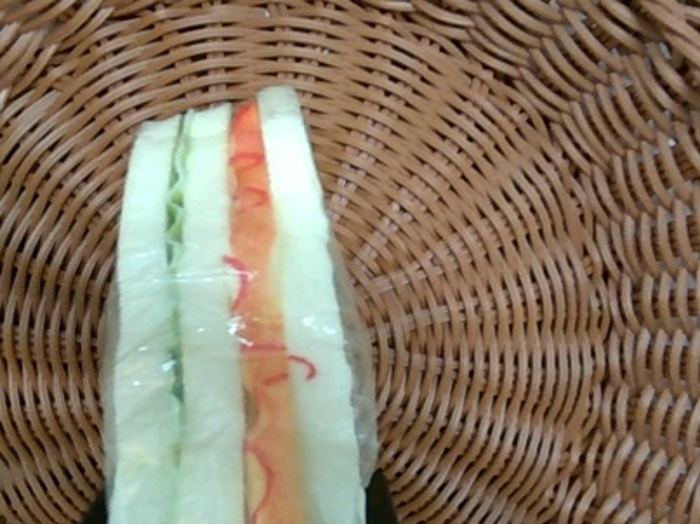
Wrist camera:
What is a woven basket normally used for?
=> It is normally used for holding or carrying things.
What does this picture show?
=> A sandwich in clear plastic wrap, with white bread and green and orange-red fillings, is seen against a brown woven basket.
Estimate how far from the lens the sandwich near (x=237, y=370) is. A rough figure will do.
=> From the lens, the sandwich near (x=237, y=370) is about 134mm away.
What's the camera depth reading for point (x=165, y=301)? A rough figure will do.
=> Point (x=165, y=301) is at a depth of 140mm.
